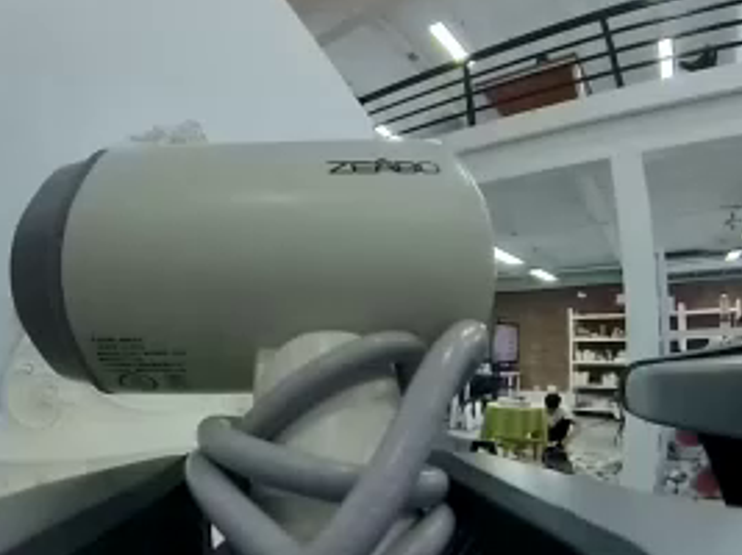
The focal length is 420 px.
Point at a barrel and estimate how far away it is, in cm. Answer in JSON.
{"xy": [248, 267], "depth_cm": 9.7}
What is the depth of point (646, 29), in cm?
276.0
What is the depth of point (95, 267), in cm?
9.9
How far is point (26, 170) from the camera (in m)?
0.775
